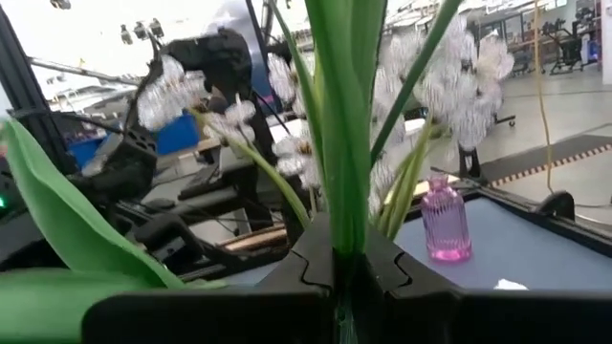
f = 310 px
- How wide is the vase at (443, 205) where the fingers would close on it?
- 5.8 centimetres
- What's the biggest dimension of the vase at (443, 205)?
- 12.8 centimetres
